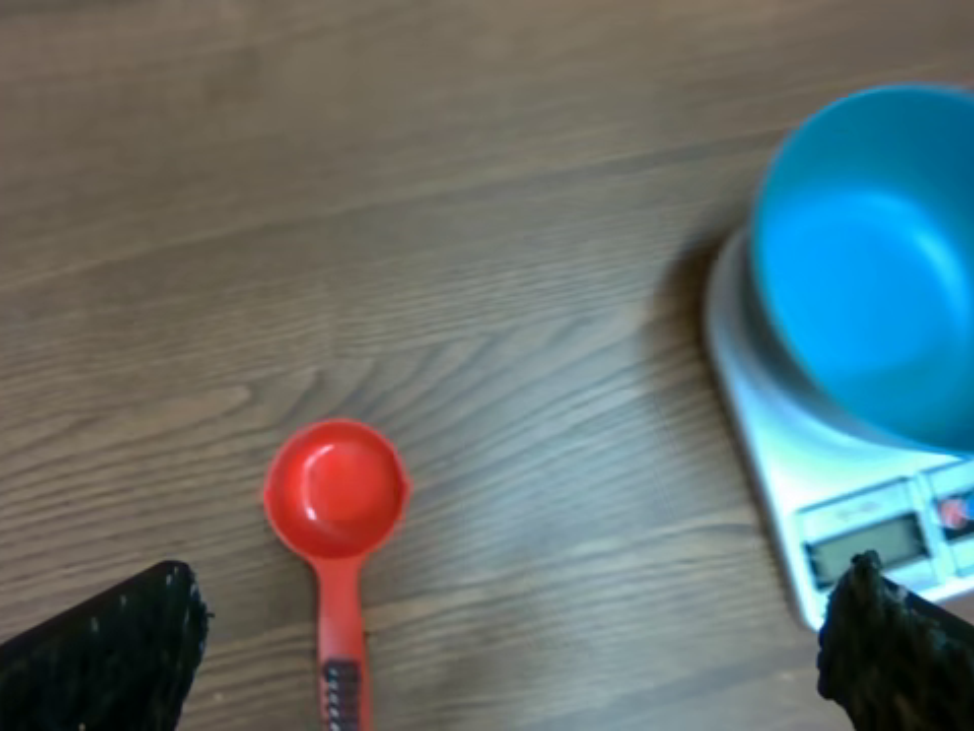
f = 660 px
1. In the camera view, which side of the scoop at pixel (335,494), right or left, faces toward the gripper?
right
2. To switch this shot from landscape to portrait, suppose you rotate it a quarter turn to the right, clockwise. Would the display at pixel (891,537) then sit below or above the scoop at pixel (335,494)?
below
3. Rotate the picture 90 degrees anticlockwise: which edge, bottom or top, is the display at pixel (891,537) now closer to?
top
